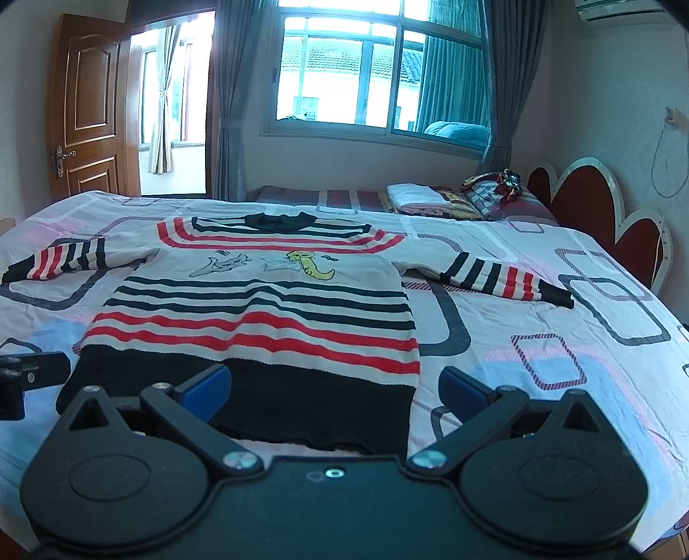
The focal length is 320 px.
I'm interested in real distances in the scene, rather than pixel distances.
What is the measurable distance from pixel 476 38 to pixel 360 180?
58.60 inches

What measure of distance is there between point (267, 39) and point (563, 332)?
2315mm

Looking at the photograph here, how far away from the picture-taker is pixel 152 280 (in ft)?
1.437

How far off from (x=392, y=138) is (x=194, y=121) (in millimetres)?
2629

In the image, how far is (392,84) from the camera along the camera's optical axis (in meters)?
1.884

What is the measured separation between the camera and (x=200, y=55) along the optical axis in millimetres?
2742

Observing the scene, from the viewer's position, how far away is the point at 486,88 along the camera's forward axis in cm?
180.8

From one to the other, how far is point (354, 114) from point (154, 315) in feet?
7.091

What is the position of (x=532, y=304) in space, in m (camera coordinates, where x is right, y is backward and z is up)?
(0.332, -0.484, -0.017)

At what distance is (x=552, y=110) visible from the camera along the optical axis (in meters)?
1.705

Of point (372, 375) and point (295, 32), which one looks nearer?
point (372, 375)

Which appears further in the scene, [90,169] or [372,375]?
[90,169]

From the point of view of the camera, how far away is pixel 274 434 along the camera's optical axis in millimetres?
254

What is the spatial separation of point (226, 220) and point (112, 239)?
26.2 centimetres

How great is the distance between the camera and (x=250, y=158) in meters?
2.028

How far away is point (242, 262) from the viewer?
51.8 centimetres

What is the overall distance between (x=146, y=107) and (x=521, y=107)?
400.7 centimetres

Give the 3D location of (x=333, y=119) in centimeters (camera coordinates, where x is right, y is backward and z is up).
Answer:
(-4.7, -204.4, 125.4)

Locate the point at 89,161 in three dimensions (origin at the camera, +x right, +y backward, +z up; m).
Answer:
(-1.714, -1.542, 0.911)

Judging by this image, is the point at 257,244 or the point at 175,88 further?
the point at 175,88

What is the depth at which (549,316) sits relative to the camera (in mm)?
457

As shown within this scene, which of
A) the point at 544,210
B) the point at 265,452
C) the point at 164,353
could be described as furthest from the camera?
the point at 544,210

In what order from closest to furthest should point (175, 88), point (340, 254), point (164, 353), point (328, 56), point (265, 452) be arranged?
point (265, 452)
point (164, 353)
point (340, 254)
point (328, 56)
point (175, 88)
